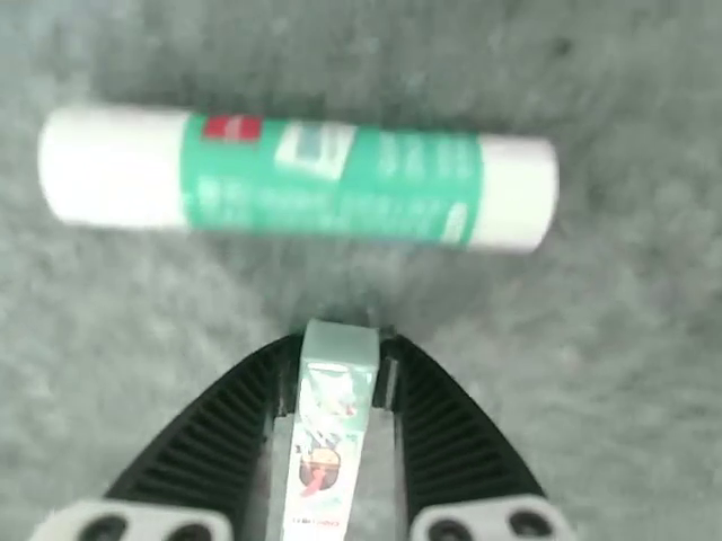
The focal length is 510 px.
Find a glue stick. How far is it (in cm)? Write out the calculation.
Pixel: (299, 178)
Edge pixels: (38, 160), (556, 200)
Size in pixels = √((556 − 38)² + (200 − 160)²) = 520 px
Actual size ≈ 8.9 cm
Distance from the camera = focal length × actual size ÷ size in pixels = 510 × 8.9 ÷ 520 = 8.7 cm
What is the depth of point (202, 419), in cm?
9.6
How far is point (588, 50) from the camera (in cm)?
9.3
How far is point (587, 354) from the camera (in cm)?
13.0
